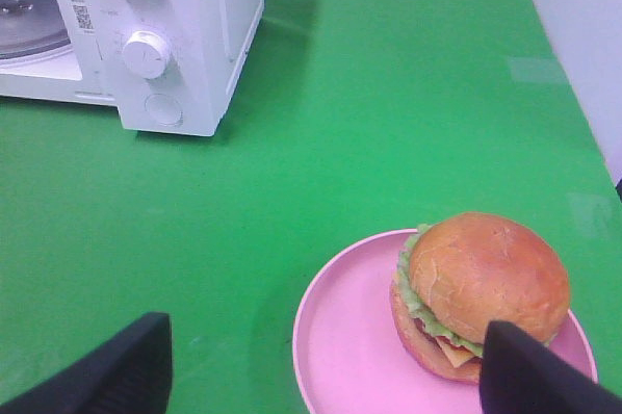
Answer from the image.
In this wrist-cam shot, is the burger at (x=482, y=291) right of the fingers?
yep
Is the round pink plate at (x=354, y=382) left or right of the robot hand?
right
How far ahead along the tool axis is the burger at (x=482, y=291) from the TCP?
172 millimetres
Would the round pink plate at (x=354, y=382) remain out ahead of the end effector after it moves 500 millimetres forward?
nope
